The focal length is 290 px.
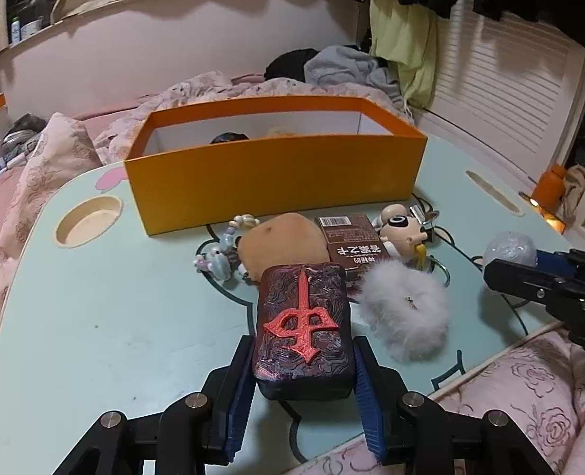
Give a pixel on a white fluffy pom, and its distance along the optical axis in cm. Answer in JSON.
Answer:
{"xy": [405, 314], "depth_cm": 13.7}

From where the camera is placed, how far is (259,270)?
16.4 cm

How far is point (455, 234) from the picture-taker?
0.763 ft

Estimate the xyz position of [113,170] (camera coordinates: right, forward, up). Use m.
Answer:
(-0.219, 0.305, 0.088)

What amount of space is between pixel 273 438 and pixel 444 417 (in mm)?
84

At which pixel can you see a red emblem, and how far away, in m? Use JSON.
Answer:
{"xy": [302, 328], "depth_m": 0.102}

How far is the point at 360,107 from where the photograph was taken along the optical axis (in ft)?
1.035

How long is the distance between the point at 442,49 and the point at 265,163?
1047 millimetres

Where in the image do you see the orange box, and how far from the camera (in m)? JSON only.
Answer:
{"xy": [275, 176], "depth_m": 0.210}

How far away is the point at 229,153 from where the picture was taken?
187mm

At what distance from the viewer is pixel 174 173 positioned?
0.185 meters

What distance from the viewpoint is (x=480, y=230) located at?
0.242m

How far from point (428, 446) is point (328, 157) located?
0.633ft

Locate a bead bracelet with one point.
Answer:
(220, 257)

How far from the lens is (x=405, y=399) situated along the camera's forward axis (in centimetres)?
7.0

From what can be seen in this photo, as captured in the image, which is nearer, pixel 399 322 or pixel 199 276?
pixel 399 322

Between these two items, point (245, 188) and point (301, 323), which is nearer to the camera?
point (301, 323)

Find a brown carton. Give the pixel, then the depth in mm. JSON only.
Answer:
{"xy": [353, 247], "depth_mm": 181}

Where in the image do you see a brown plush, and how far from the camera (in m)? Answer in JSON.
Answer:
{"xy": [284, 245], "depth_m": 0.165}

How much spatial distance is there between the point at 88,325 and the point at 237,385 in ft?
0.439

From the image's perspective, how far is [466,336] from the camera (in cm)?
15.4

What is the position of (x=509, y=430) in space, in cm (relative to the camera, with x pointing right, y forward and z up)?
(6.0, 5.0, -5.1)

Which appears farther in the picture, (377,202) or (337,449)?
(377,202)
